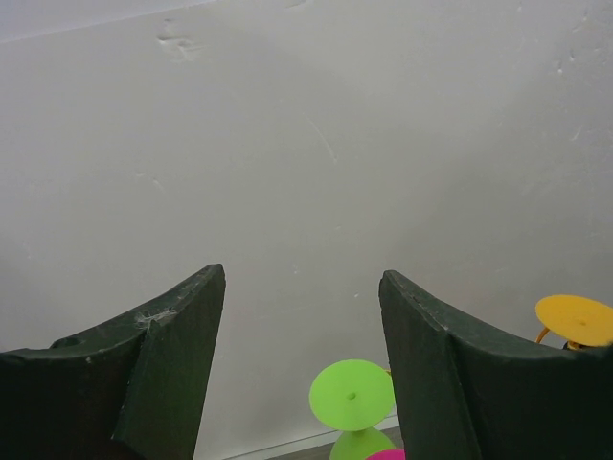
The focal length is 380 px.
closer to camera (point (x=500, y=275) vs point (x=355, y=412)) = point (x=355, y=412)
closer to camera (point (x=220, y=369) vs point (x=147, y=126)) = point (x=147, y=126)
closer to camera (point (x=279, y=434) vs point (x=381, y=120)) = point (x=381, y=120)
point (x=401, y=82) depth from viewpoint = 38 centimeters
